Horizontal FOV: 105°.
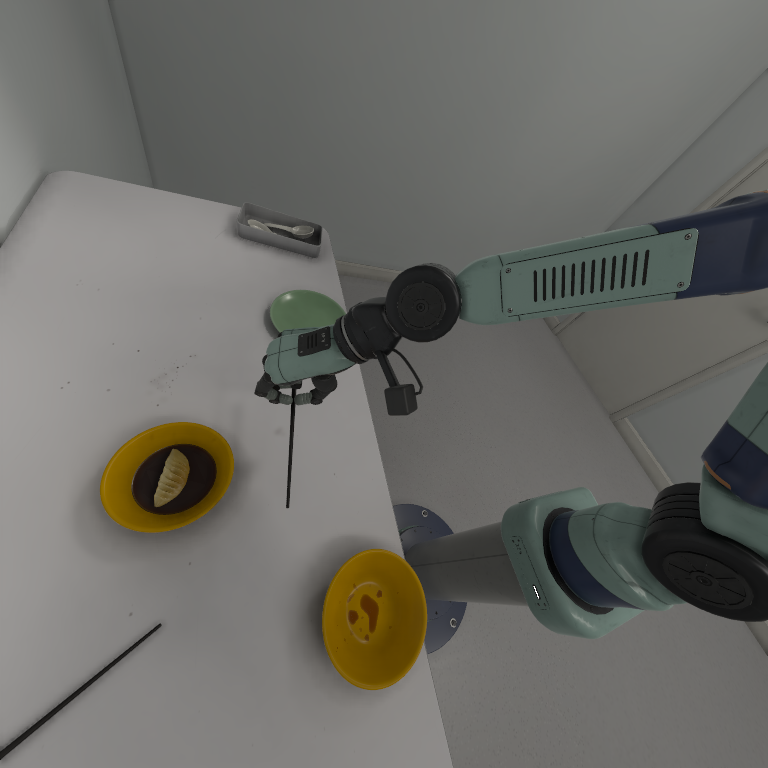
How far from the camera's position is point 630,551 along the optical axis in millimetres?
409

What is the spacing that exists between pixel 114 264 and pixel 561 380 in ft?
8.280

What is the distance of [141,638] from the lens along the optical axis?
318 millimetres

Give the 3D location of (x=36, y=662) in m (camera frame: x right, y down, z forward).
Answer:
(-0.342, 0.274, 0.289)

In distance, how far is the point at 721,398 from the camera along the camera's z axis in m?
1.681

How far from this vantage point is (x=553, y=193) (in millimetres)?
1850

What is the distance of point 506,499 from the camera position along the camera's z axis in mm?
1484

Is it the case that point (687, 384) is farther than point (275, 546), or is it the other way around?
point (687, 384)

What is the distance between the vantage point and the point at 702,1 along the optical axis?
1.244 meters

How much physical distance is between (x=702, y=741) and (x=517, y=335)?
7.207 feet

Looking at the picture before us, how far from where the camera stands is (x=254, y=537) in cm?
40.5

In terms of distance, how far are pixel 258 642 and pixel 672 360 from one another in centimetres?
255.3

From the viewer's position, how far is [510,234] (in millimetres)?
2042

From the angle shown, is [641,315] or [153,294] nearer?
[153,294]

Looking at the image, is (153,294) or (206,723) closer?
(206,723)

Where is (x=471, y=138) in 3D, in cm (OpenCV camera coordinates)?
(44.2, -124.0, 148.1)

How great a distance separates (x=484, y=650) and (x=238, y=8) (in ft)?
7.937

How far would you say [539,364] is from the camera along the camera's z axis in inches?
88.68

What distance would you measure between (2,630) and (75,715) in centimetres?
11.1

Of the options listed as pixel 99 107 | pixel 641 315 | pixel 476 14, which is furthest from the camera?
pixel 641 315

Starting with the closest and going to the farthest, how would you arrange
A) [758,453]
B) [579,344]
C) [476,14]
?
[758,453]
[476,14]
[579,344]

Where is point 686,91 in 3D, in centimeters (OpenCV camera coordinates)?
(157.6, -152.4, 152.7)

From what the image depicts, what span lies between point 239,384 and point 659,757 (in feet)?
6.556
